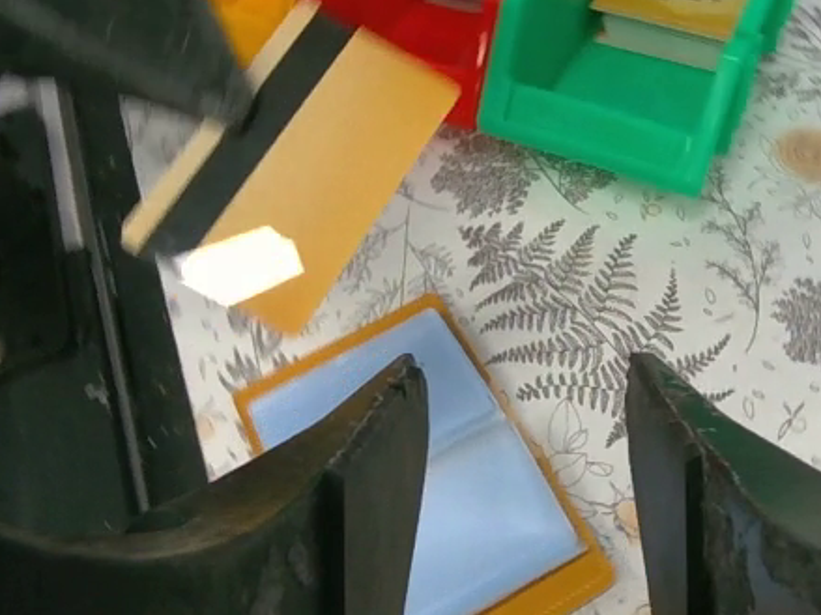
> Is the horizontal gap from the tan credit card seen at column 260, row 208 to the right edge bigger than half the image width?
A: no
B: yes
B
> Say the tan credit card seen at column 260, row 208 is blown rightward. Does it drift toward the middle or the edge of the image?
A: the middle
B: the edge
A
